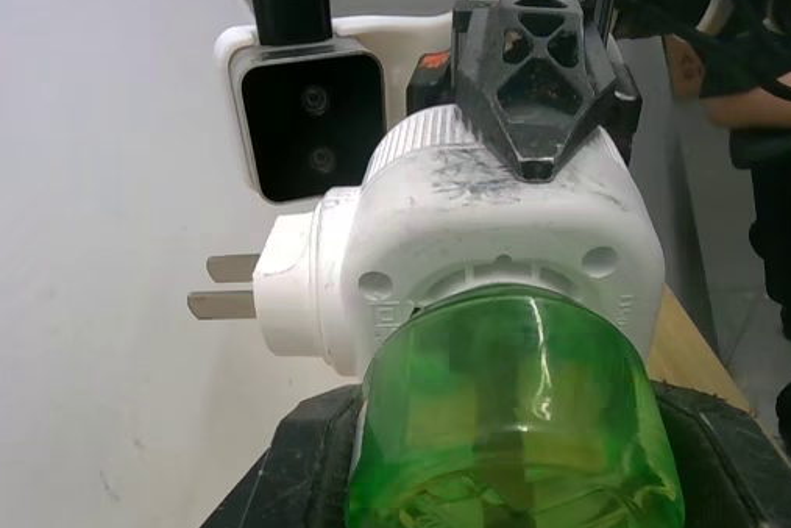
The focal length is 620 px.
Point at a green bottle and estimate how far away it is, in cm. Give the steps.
Pixel: (514, 486)
Edge pixels: (358, 449), (670, 449)
Span in pixels = 670 - 358 = 312 px
Physical span: about 3.8 cm
Depth = focal length * physical span / span in pixels = 620 * 3.8 / 312 = 7.6 cm
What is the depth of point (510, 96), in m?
0.099
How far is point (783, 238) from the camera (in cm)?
87.9
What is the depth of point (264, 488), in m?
0.068
